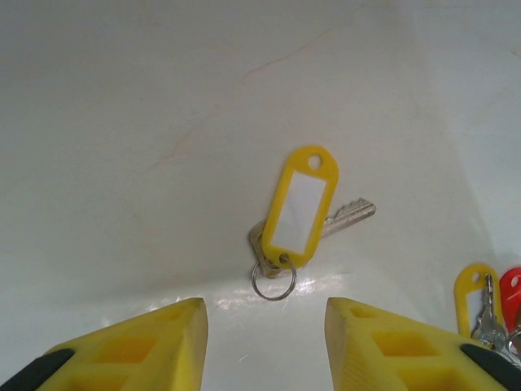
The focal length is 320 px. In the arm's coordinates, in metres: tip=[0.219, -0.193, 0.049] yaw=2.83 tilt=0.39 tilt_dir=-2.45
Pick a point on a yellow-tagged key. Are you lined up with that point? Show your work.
Yellow-tagged key: pixel (297, 213)
Where the gripper would land: (247, 274)
Gap right in the image ~ 0.020 m
Gap up in the image ~ 0.023 m
Image right, in the arm's axes = (cos(yaw), sin(yaw)) = (cos(2.83), sin(2.83)) = (-0.952, 0.307)
Image up, in the arm's axes = (-sin(yaw), cos(yaw)) = (-0.307, -0.952)
Move = gap right * image right + gap up * image up = 0.020 * (-0.952, 0.307) + 0.023 * (-0.307, -0.952) = (-0.026, -0.016) m
Target = tip + move = (0.219, -0.193) + (-0.026, -0.016) = (0.193, -0.209) m
Length of the move = sqrt((-0.026)**2 + (-0.016)**2) = 0.031 m
Lined up (within 0.02 m)? 0.031 >= 0.02, so no
